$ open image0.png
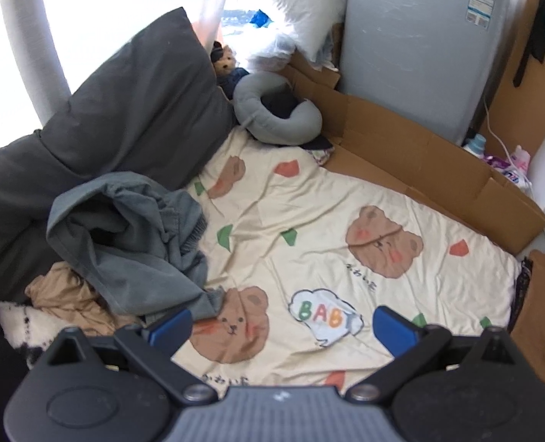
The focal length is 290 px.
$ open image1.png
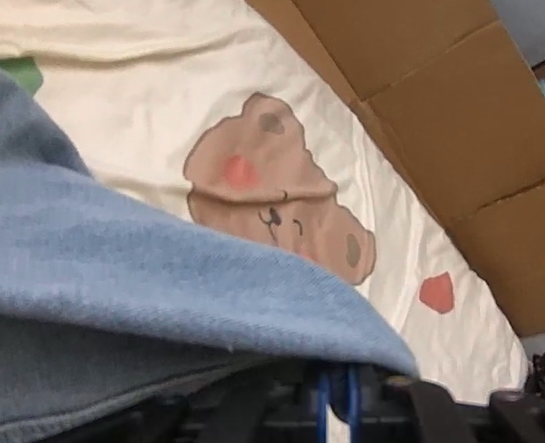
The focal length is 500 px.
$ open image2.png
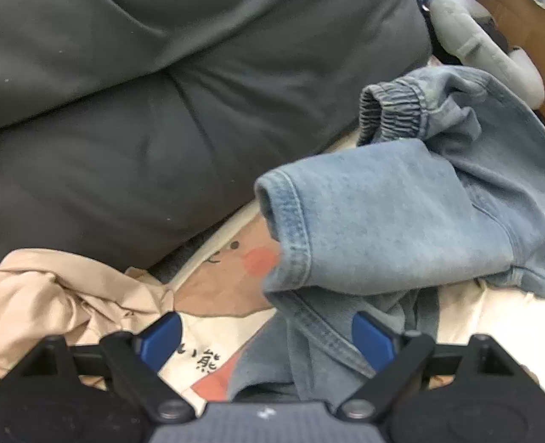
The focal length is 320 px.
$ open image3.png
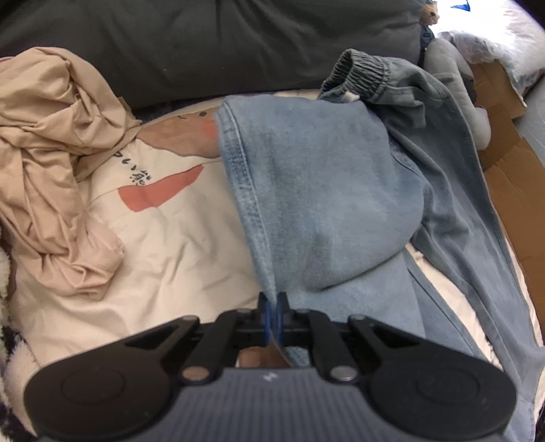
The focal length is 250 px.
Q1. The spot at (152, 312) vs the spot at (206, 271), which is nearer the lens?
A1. the spot at (152, 312)

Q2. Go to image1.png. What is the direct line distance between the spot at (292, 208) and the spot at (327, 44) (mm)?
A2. about 314 millimetres

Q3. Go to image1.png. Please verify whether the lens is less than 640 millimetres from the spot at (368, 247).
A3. yes

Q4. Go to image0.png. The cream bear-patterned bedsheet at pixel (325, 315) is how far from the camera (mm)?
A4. about 601 millimetres

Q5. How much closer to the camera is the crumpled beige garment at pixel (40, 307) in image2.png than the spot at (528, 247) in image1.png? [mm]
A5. 487 millimetres

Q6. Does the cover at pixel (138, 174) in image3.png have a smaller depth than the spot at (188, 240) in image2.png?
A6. yes

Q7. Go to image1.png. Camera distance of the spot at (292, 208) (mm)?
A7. about 448 millimetres

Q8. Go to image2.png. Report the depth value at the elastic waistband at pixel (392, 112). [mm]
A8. about 253 millimetres

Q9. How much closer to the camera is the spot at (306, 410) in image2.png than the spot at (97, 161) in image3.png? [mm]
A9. 146 millimetres

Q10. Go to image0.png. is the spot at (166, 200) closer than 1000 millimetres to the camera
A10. yes

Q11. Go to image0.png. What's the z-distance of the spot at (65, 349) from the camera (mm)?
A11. about 73 millimetres

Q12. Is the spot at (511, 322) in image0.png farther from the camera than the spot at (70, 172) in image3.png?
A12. yes

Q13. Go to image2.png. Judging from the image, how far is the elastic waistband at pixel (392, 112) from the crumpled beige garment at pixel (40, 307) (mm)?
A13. about 313 millimetres

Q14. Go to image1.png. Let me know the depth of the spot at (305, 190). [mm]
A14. about 465 millimetres

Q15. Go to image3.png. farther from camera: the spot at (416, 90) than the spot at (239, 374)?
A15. yes

